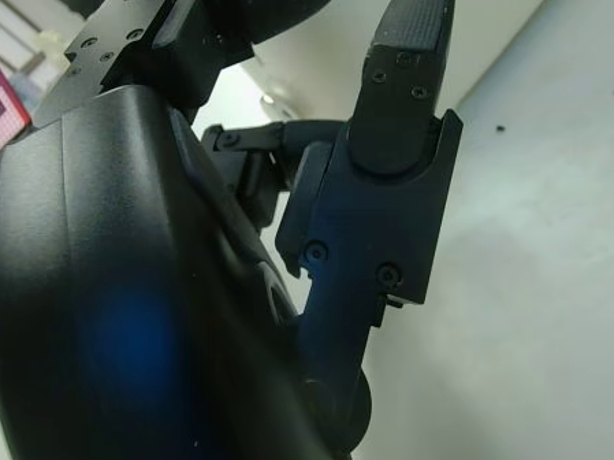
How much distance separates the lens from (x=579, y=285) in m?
0.092

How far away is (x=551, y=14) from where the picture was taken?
134 millimetres

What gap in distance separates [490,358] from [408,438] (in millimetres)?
27

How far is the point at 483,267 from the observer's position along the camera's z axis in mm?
109

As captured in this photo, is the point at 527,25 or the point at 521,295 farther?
the point at 527,25

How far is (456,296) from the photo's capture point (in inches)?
4.34

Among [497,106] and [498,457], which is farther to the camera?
[497,106]

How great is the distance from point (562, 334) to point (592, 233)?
0.081ft

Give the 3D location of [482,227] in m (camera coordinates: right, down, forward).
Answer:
(0.049, -0.001, 0.114)

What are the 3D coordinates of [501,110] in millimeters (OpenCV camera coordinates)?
(63, -39, 129)

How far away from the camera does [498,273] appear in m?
0.106

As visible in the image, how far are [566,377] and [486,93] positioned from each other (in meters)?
0.092

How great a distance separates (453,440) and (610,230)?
0.193 ft

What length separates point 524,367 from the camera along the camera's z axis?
9.2 centimetres

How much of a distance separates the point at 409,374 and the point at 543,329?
0.034 metres

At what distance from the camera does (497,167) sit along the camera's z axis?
12.0 centimetres

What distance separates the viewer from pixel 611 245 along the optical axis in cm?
9.2

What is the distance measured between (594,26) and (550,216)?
67 millimetres

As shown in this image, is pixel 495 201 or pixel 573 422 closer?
pixel 573 422

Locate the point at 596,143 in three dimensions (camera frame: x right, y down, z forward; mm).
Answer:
(75, -22, 104)

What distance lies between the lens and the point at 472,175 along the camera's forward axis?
125 millimetres
